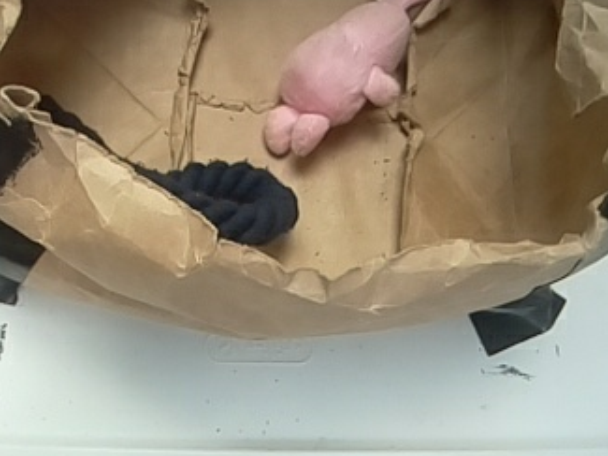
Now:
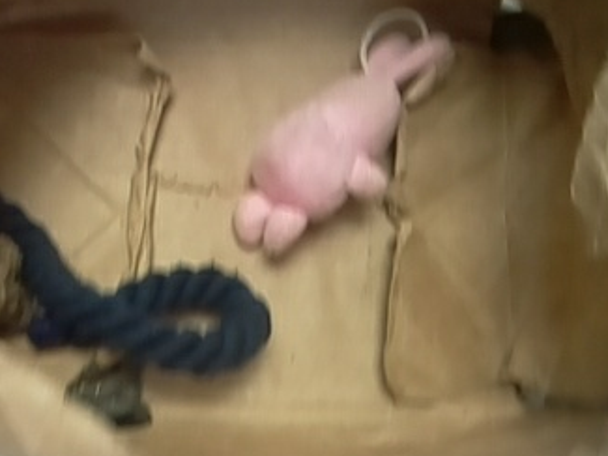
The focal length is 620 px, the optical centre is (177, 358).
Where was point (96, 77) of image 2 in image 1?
[144, 10]
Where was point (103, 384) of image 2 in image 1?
hidden
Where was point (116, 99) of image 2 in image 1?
[162, 29]
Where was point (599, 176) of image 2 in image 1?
[577, 45]
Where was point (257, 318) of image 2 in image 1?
[286, 201]
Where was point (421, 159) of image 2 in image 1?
[430, 79]
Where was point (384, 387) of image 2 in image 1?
hidden
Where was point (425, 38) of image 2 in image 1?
out of view
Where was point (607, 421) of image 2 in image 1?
[588, 223]
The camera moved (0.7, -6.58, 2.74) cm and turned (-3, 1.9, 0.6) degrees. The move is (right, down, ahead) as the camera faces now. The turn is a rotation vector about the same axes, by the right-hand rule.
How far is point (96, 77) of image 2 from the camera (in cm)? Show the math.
Match in image 1: (144, 10)
Lens distortion: too large to triangulate
Estimated depth ≈ 25.6 cm
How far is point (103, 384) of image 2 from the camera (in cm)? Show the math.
Match in image 1: hidden, so can't triangulate
Estimated depth ≈ 24.8 cm
